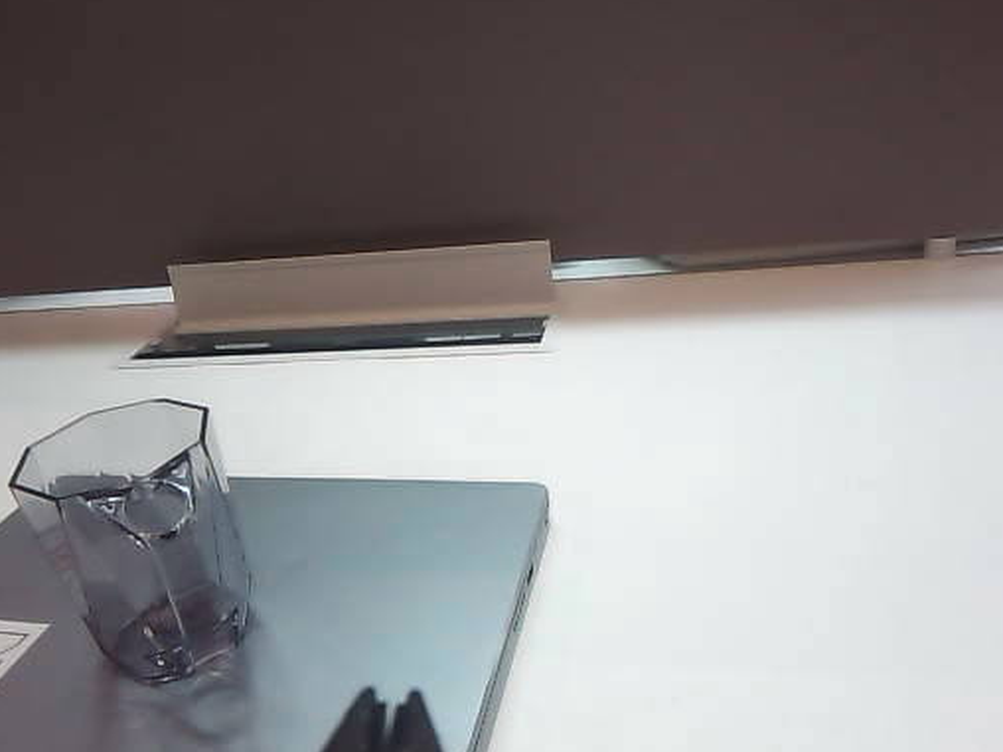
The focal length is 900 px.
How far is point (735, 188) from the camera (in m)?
0.74
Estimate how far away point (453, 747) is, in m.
0.34
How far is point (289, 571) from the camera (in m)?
0.45
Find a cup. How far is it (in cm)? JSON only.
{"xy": [121, 494], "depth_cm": 34.3}
